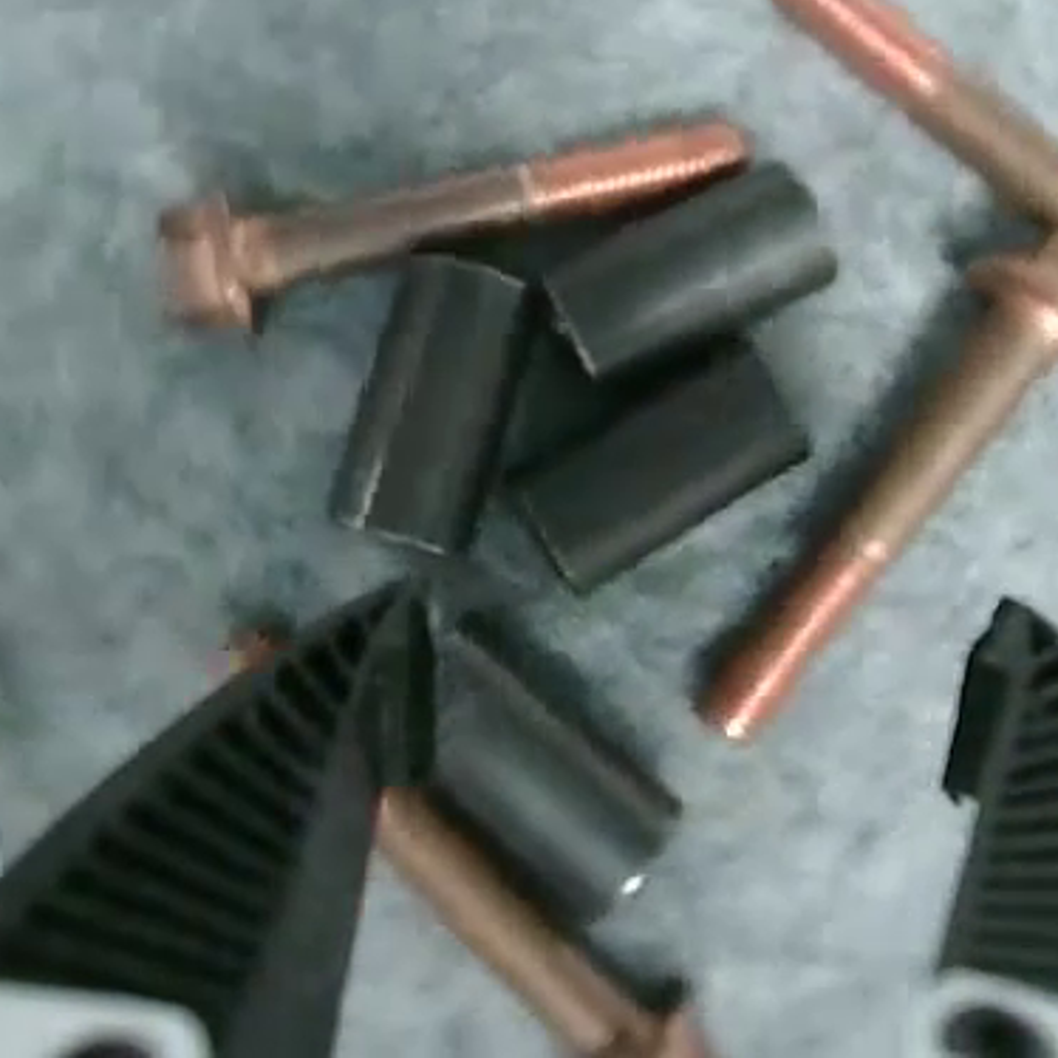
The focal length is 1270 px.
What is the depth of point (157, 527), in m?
0.159
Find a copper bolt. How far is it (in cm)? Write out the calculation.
Location: (227, 258)
Endpoints: (168, 270), (655, 197)
Apparent size = √((655 − 168)² + (270 − 197)²) = 492 px
Actual size ≈ 6.1 cm
Depth = focal length × actual size ÷ apparent size = 1270 × 6.1 ÷ 492 = 15.7 cm
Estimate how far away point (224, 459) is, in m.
0.160
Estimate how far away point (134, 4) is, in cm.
16.9
